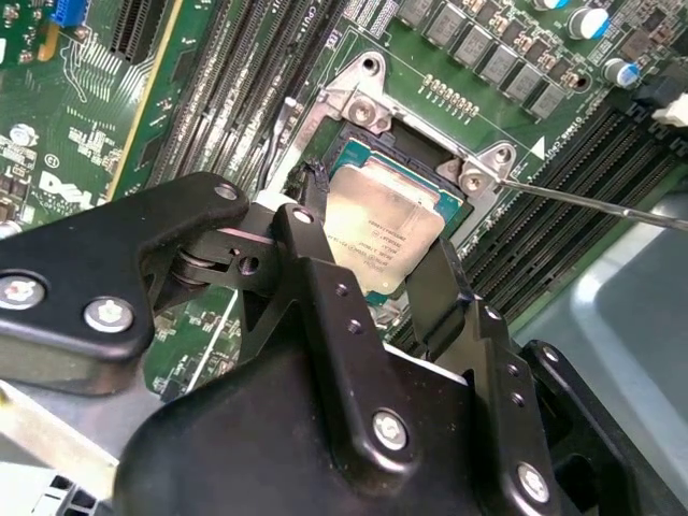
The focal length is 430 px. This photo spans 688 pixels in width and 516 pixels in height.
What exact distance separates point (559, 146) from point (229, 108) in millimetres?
116

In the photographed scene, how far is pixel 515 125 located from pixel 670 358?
92 mm

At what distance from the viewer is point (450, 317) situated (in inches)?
5.15

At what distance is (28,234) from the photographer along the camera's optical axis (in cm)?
6.6

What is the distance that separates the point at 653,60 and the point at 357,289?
12.8 centimetres

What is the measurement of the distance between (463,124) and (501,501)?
11.8cm

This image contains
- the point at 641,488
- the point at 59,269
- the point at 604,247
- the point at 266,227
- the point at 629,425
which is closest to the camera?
the point at 59,269

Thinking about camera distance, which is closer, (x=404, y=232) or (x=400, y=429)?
(x=400, y=429)

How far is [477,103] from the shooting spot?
14.3cm

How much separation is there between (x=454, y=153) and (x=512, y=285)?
2.60 inches

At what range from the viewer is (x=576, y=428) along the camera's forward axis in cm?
10.0

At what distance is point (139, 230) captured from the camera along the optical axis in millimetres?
81

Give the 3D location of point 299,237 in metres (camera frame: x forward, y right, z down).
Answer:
(0.104, -0.010, -0.004)

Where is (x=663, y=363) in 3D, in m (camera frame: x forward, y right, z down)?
(0.138, 0.105, 0.036)

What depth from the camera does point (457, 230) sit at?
167 millimetres

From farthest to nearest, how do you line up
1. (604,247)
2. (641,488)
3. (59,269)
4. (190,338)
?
(190,338) → (604,247) → (641,488) → (59,269)

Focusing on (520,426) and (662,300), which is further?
(662,300)

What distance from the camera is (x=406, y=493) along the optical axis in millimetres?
62

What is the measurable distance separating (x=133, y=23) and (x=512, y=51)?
4.55 inches

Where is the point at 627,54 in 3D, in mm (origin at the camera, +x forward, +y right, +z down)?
(134, 90, -64)

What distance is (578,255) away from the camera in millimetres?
170

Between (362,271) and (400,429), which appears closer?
(400,429)

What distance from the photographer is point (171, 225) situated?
0.087 meters
